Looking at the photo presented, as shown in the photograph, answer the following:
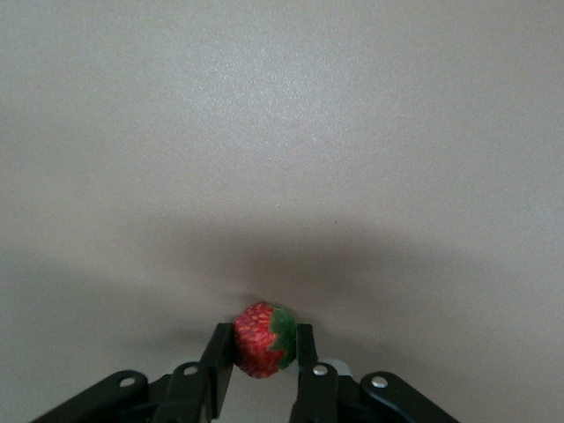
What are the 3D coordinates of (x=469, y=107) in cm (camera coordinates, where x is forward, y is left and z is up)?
(15.7, -8.5, 5.0)

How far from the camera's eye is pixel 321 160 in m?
0.162

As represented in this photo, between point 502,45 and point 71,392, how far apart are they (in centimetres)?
27.4

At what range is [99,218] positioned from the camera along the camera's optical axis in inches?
6.62

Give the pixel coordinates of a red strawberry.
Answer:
(262,340)

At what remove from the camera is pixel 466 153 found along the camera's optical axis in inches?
6.28

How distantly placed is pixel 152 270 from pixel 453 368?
0.527ft

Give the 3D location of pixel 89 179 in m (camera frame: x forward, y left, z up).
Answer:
(0.166, 0.096, 0.018)

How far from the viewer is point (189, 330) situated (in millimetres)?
174

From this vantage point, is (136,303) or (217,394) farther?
(136,303)

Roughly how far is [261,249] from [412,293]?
3.07 inches

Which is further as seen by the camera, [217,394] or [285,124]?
[285,124]

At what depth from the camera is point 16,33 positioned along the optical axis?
0.159 meters

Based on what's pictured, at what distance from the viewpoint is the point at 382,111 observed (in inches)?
6.23

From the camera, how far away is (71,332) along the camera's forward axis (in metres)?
0.176

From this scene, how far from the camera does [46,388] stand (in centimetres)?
18.0
